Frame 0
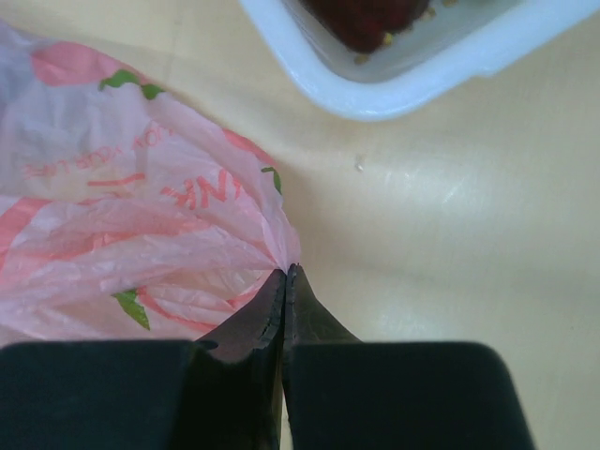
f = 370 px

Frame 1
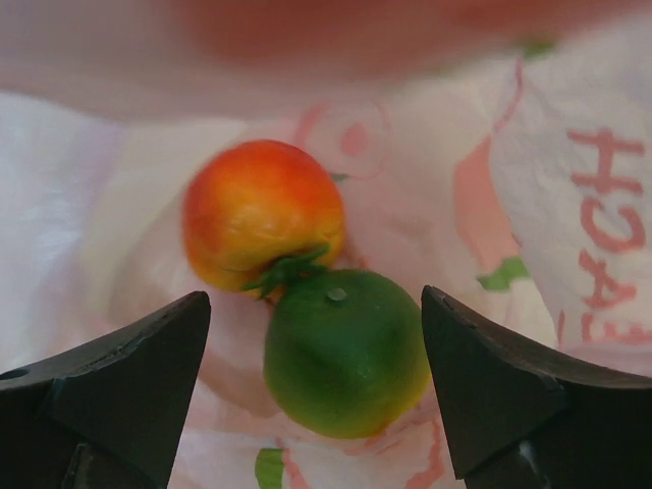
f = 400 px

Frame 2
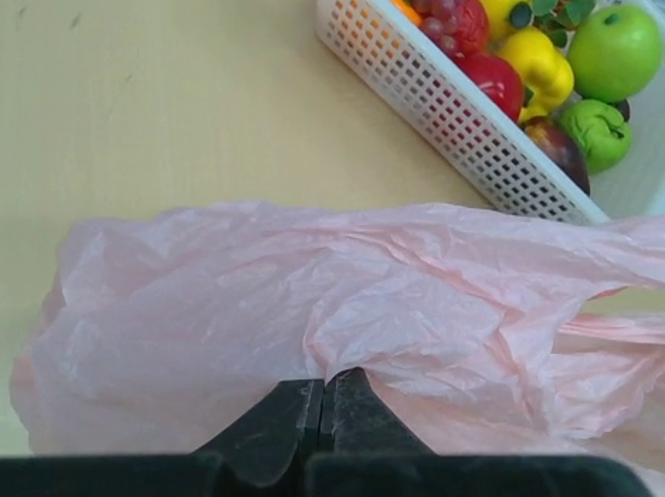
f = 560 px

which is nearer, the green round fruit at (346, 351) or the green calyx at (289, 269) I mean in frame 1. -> The green round fruit
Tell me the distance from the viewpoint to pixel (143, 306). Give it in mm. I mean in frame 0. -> About 233 millimetres
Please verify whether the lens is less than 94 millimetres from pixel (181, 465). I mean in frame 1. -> No
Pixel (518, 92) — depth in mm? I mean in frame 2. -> About 450 millimetres
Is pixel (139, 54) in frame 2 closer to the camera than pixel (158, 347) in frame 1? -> No
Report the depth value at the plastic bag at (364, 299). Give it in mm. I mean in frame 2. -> About 154 millimetres
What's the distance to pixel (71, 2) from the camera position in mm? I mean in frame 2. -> About 421 millimetres
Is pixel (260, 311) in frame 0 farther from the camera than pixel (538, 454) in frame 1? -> Yes
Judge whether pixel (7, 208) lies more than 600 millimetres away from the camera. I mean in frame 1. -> No
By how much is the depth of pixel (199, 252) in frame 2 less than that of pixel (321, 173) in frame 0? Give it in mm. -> 75 millimetres
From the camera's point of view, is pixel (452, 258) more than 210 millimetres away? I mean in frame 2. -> No
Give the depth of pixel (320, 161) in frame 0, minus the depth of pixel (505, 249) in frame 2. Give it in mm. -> 79 millimetres
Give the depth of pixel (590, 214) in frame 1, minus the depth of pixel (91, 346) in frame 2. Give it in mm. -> 58 millimetres
